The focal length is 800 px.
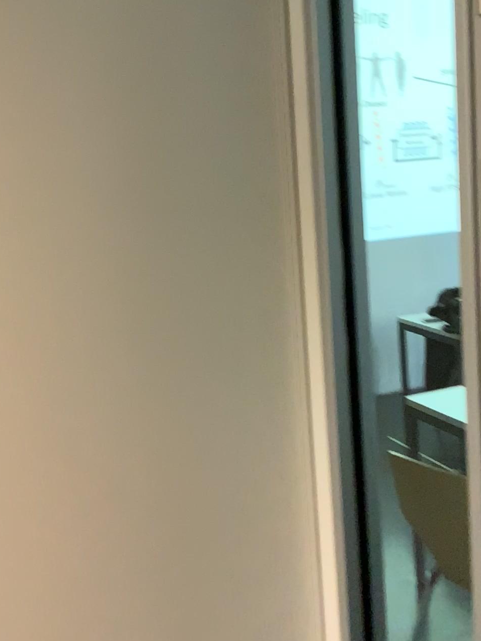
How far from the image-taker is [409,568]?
5.71 ft

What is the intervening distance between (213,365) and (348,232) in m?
0.36

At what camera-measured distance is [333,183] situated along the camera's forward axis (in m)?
1.51

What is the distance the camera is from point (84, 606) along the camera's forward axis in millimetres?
1527

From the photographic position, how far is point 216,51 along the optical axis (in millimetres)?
1459

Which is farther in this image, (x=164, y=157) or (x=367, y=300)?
(x=367, y=300)

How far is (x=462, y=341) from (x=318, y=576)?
2.53 feet

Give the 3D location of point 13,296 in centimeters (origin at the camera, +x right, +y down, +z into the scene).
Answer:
(-39, -4, 139)

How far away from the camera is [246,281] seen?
1555mm

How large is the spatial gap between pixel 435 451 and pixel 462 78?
911 mm

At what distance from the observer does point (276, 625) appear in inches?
66.7

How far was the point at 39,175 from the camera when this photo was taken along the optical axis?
1.38 meters

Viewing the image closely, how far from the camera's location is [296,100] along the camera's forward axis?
1.50 meters

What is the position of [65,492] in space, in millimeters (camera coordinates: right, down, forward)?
(-315, 310, 1480)

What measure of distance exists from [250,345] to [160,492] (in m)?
0.33

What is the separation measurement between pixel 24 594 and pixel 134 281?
593 mm

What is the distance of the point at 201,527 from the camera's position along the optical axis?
1.59 m

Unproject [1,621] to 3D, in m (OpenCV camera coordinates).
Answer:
(-0.42, 0.53, 1.48)

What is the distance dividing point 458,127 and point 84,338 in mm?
746
